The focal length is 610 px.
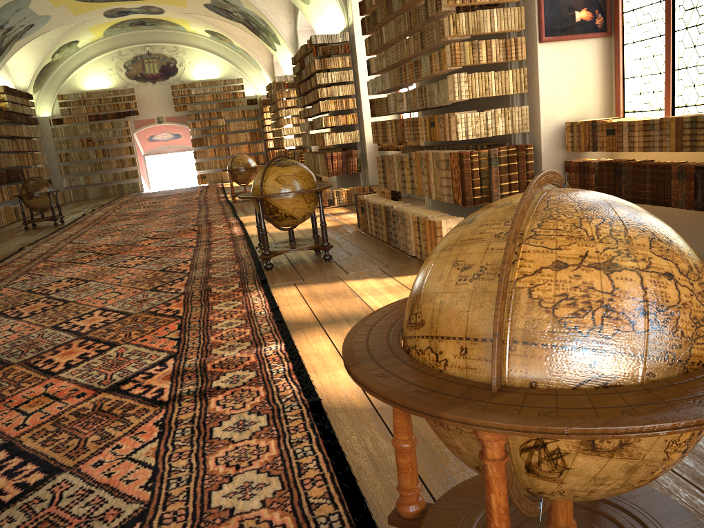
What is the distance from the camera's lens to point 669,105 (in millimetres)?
5976

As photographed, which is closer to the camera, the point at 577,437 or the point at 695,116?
the point at 577,437

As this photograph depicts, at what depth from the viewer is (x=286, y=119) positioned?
21530mm

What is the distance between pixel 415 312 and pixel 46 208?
1832 cm

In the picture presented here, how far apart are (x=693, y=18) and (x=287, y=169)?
467 centimetres

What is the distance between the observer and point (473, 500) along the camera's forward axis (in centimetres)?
225

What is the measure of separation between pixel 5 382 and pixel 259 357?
78.7 inches

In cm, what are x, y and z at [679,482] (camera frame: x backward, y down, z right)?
(-261, 94, 141)

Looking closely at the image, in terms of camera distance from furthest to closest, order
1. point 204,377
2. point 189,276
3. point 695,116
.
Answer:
point 189,276, point 695,116, point 204,377

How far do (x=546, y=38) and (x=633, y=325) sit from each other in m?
5.93

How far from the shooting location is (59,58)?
27839mm

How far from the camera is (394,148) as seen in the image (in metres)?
13.1

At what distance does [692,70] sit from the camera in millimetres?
5737

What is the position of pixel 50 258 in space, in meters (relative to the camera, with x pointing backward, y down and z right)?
(-11.12, -0.10, -5.49)

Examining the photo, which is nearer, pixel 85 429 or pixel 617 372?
pixel 617 372

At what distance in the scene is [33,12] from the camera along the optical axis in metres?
21.1

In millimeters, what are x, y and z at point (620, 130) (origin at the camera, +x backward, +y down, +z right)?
(-5850, -1273, 2551)

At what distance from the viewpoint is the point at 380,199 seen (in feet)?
31.6

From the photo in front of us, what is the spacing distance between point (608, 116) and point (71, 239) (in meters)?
11.5

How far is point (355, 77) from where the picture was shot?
14.3 meters

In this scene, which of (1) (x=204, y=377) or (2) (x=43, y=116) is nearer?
(1) (x=204, y=377)

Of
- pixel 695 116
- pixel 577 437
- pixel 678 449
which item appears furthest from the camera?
pixel 695 116

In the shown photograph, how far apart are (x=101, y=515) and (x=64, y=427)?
1.20 m
